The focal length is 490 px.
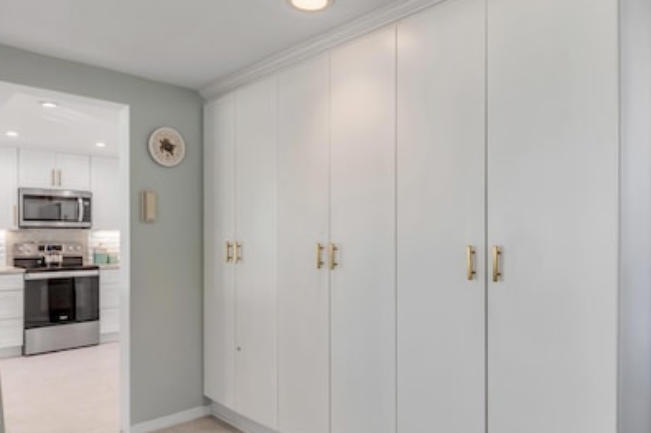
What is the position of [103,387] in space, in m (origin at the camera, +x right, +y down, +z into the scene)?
(-1.91, 1.47, 4.04)

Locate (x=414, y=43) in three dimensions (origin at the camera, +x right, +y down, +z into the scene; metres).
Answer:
(0.37, -0.74, 2.18)

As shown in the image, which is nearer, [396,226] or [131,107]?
[396,226]

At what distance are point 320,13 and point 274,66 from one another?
2.07ft

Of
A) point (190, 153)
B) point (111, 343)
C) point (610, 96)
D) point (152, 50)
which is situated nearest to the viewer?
point (610, 96)

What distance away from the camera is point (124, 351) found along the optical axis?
3.11 m

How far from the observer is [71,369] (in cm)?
454

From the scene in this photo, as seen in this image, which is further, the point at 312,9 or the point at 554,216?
the point at 312,9

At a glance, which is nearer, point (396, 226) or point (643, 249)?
point (643, 249)

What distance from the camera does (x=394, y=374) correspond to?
7.23ft

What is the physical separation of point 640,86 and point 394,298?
1.19 metres

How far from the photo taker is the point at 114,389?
401cm

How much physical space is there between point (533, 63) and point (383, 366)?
54.3 inches

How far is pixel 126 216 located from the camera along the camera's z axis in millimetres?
3105

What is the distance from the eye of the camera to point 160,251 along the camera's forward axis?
3.22 metres

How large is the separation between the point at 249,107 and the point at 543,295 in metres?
2.03

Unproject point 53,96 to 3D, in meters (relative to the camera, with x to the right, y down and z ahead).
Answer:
(-1.60, -0.70, 2.83)

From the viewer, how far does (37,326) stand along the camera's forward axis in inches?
198

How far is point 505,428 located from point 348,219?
1120 mm

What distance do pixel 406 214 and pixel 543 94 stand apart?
2.29ft

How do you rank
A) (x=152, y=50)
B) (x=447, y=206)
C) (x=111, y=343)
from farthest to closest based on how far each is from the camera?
(x=111, y=343) > (x=152, y=50) > (x=447, y=206)

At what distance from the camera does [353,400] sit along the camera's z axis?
2376mm

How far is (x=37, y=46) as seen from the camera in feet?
8.58
